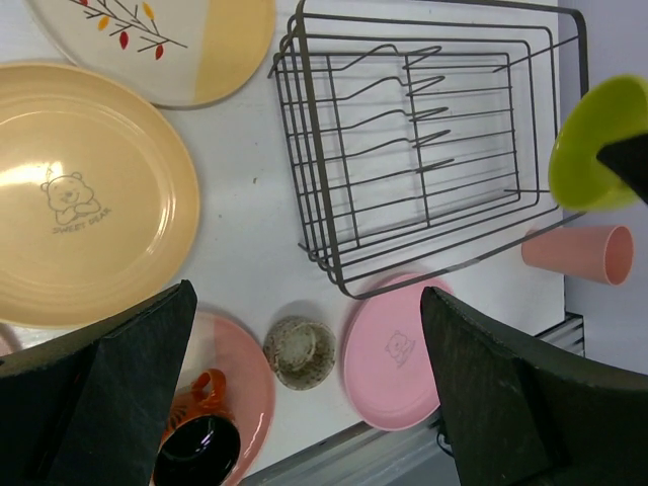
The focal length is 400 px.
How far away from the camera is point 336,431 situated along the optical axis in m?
0.48

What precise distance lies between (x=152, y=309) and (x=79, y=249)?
26.0cm

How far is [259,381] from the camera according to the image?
16.22 inches

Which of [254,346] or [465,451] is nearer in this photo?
[465,451]

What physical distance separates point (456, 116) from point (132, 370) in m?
0.53

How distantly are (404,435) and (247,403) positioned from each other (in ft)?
0.81

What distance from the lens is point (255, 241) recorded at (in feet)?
1.34

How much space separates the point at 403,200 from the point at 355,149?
0.09 m

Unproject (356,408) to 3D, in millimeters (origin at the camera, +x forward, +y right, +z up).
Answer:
(466, 41, -192)

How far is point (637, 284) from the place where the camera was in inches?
25.85

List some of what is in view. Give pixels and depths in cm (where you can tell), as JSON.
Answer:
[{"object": "dish rack", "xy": [309, 152]}, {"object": "salmon-pink tumbler", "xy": [579, 253], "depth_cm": 55.4}]

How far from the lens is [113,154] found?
331 millimetres

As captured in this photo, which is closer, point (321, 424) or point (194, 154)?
point (194, 154)

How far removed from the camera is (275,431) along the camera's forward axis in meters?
0.44

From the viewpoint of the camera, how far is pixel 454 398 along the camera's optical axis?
11.3cm

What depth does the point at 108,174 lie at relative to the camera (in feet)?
1.09

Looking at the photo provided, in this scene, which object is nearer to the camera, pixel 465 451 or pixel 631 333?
pixel 465 451

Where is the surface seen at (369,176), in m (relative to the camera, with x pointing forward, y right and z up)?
(0.468, 0.055, 0.081)
